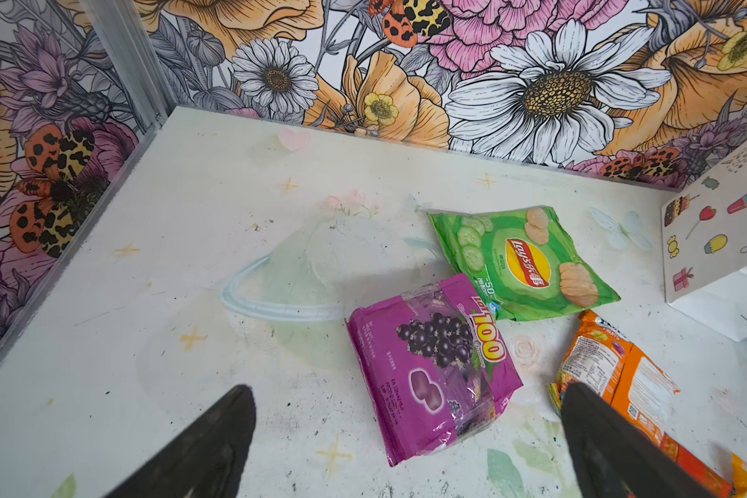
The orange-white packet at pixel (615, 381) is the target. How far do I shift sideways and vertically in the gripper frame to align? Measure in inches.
right: 9.4 inches, down: 9.0 inches
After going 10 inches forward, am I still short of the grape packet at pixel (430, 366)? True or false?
false
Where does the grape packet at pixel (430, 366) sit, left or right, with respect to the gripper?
right
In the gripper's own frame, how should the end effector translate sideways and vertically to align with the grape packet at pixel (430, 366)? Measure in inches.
right: 0.8 inches, down: 6.5 inches
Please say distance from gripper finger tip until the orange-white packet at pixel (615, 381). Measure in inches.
about 14.9 inches
